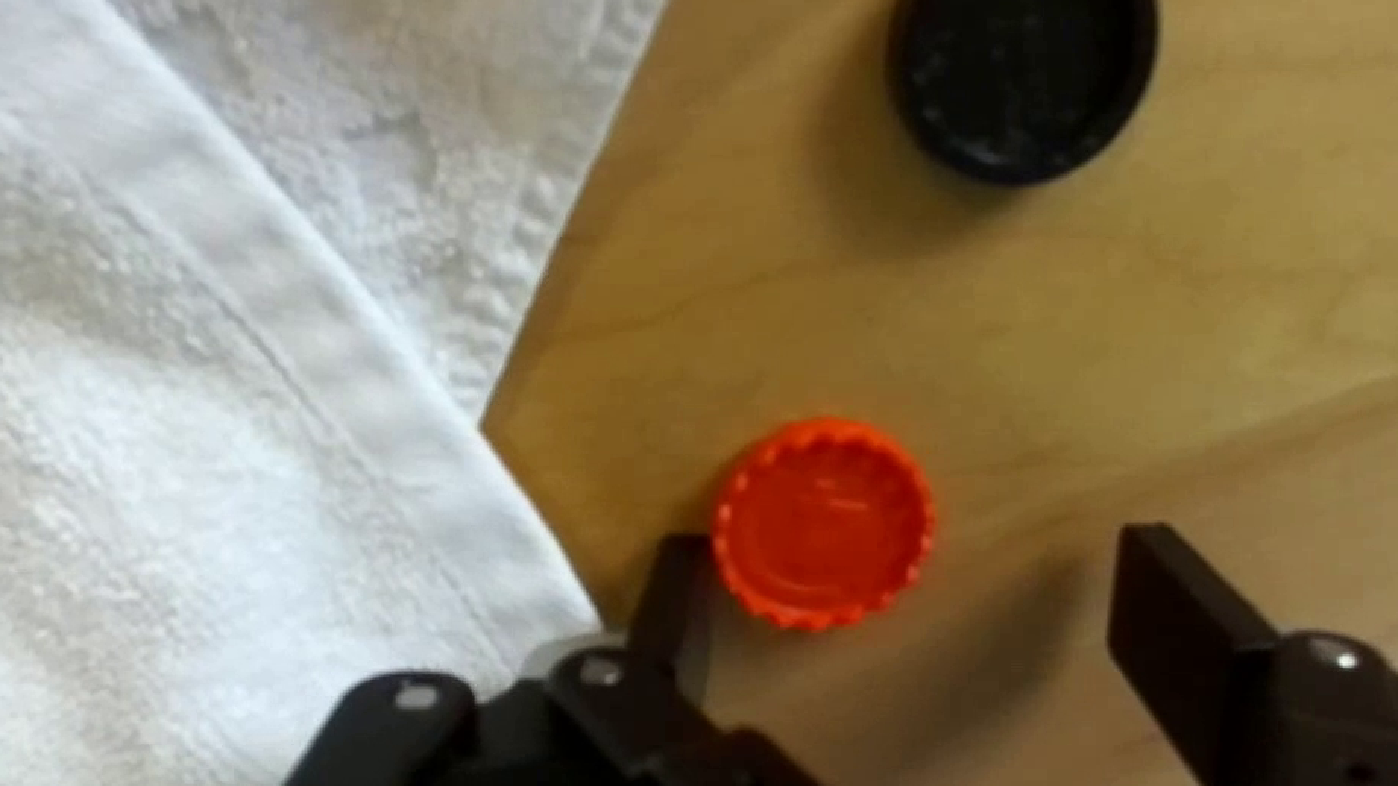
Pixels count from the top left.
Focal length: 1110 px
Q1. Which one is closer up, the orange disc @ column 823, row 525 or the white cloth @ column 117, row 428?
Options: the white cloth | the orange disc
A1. the white cloth

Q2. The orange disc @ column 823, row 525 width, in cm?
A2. 3.1 centimeters.

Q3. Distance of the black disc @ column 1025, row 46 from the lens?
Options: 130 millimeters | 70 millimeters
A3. 130 millimeters

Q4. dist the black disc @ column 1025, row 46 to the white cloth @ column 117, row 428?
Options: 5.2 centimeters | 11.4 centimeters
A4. 11.4 centimeters

